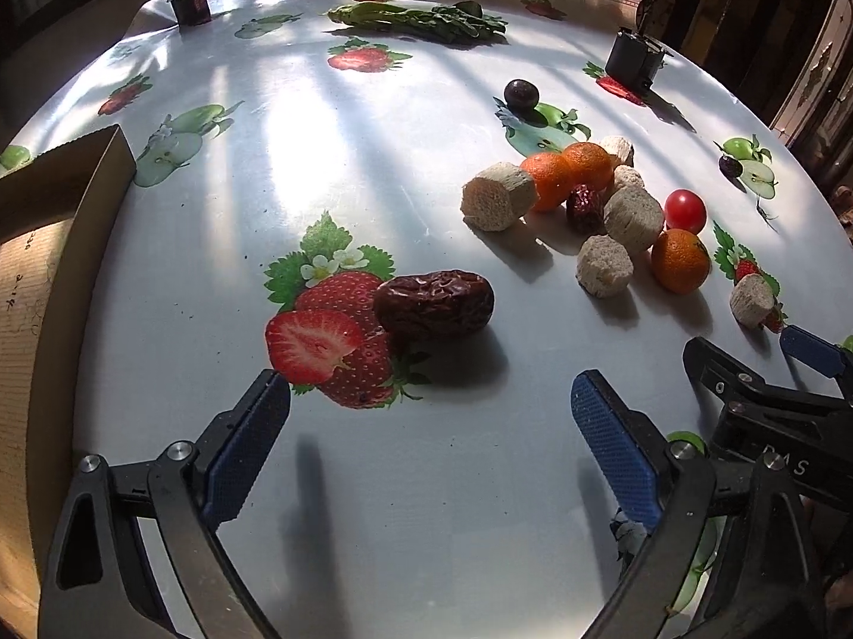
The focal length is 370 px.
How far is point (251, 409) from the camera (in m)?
0.09
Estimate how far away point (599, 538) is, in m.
0.10
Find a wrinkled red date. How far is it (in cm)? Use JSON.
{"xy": [440, 304], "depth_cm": 12.4}
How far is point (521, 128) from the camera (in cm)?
23.5
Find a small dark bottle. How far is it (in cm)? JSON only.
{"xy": [189, 0], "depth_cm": 34.2}
